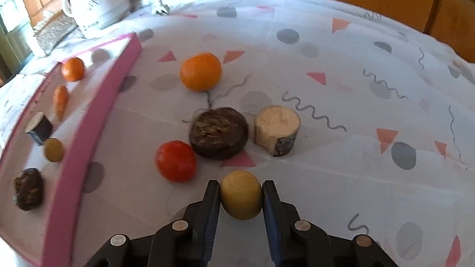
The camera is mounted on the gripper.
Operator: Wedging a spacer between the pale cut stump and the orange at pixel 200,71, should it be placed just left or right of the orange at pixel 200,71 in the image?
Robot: Right.
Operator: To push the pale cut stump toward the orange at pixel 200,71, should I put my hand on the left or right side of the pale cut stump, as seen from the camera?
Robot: Right.
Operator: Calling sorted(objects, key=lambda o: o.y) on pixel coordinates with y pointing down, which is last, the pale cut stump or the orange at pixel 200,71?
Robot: The pale cut stump.
